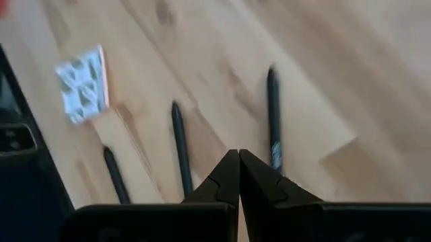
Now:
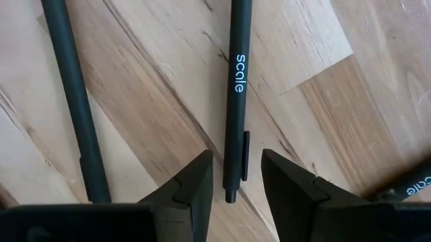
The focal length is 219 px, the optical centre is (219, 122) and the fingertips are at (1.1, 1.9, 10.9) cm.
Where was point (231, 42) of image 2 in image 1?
[270, 139]
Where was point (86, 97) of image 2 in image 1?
[188, 166]
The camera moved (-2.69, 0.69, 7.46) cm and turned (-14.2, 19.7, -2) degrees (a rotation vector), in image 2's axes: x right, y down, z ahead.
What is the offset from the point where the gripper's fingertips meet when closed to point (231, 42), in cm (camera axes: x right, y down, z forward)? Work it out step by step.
Same point in image 1: (270, 139)
Lens distortion: small
Without the rotation = (270, 139) rotated by (14.2, -19.7, 2) degrees = (194, 84)
Disparity in y = 84 − 42 = 42 px
Pixels from centre = 84 − 122 = -38 px
Depth = (focal length × move down − pixels from centre × move ahead) / disparity = (219 × 0.69 − (-38) × 7.46) / 42 = (151.11 − (-283.48)) / 42 = 434.59 / 42 = 10.3 cm
Right of the camera = (x − centre x) × depth / focal length = (231 − 219) × 10.3 / 219 = 0.6 cm
Down from the camera = (y − centre y) × depth / focal length = (42 − 122) × 10.3 / 219 = -3.8 cm
From the fingertips = (right, down, depth) − fingertips = (0.6, -3.8, 10.3) − (1.1, 1.9, 10.9) = (-0.5, -5.7, -0.6) cm
Would the fingertips close on that exact spot? no
